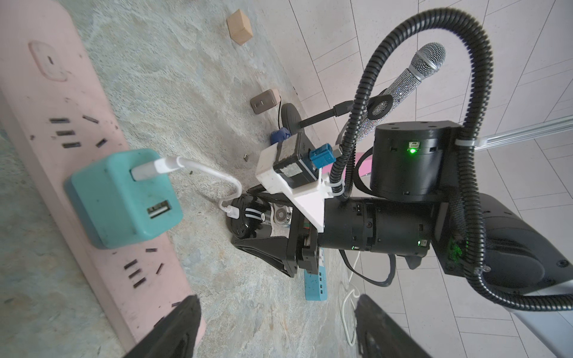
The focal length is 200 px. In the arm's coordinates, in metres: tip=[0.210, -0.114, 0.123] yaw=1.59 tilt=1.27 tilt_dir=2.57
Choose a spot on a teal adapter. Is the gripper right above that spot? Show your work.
Teal adapter: at (126, 210)
Spot straight below the gripper: (148, 299)
Gap right in the picture ≈ -0.053 m
Gap up in the picture ≈ 0.035 m
Picture right, in the arm's axes = (cos(yaw), sin(yaw)) = (cos(1.59), sin(1.59)) = (-0.019, 1.000)
Picture up, in the arm's axes = (-sin(yaw), cos(yaw)) = (-1.000, -0.019)
Move = gap right × picture right + gap up × picture up = -0.053 × (-0.019, 1.000) + 0.035 × (-1.000, -0.019) = (-0.034, -0.054) m
Target = tip + move = (0.210, -0.114) + (-0.034, -0.054) = (0.176, -0.168) m
Distance to move = √((-0.034)² + (-0.054)²) = 0.064 m
Lined up (within 0.02 m)? 0.064 ≥ 0.02, so no
